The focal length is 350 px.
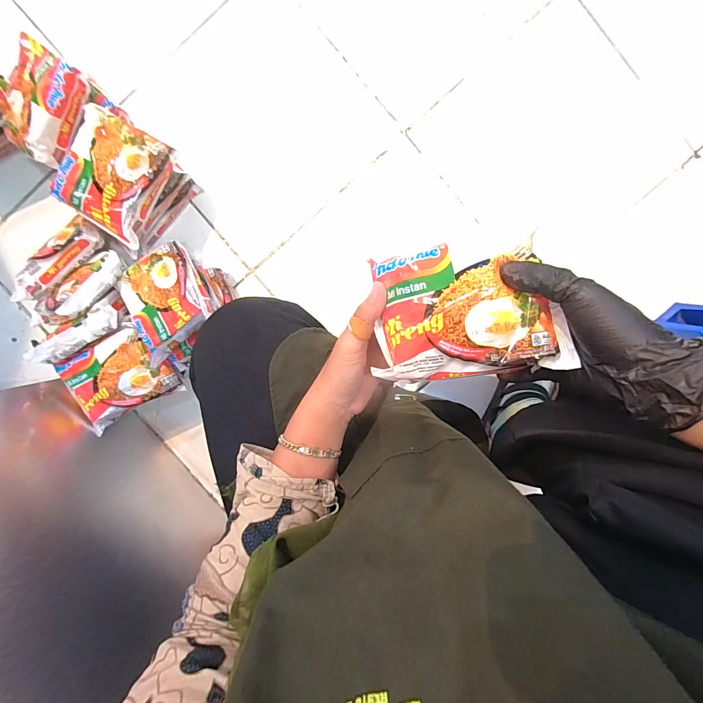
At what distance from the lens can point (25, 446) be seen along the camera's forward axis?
1.331ft

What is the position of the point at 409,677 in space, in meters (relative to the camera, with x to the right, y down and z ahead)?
(0.028, 0.155, 0.168)

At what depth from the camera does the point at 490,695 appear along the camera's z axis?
5.68 inches

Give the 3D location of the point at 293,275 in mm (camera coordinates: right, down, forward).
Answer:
(-87, -116, 532)

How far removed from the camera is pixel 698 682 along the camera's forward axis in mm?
159

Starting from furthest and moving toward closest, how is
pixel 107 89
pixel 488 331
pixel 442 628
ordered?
1. pixel 107 89
2. pixel 488 331
3. pixel 442 628

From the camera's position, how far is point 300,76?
500 millimetres

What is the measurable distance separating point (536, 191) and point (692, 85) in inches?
10.27

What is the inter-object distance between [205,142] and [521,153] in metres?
0.457

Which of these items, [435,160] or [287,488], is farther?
[435,160]

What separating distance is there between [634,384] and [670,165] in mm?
517

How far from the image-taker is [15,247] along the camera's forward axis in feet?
1.740

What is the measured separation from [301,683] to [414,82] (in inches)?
25.75

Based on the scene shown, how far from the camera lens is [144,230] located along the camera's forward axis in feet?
1.536

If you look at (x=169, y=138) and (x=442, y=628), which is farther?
(x=169, y=138)

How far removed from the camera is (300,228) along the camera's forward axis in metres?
0.525

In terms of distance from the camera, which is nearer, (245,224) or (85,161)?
(85,161)

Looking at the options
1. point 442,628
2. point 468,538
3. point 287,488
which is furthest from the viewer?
point 287,488

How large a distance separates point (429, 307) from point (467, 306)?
0.028 meters

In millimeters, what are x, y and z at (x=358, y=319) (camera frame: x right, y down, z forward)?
(5, -26, 279)

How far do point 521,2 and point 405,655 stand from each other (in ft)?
2.445

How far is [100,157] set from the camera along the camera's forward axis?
41.2cm

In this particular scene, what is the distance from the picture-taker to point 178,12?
48.9 centimetres
